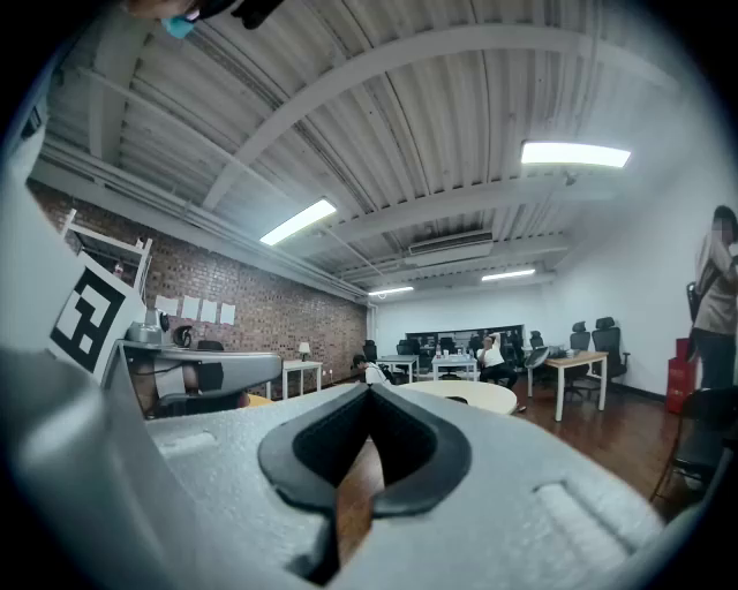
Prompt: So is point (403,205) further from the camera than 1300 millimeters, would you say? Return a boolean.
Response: True

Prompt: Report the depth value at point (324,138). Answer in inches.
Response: 51 inches

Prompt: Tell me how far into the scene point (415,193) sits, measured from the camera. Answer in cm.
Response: 204 centimeters

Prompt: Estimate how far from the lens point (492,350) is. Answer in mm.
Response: 2908 millimeters

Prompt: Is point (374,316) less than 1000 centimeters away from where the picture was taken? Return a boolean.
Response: True

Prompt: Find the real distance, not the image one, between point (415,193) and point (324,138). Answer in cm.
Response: 128 centimeters

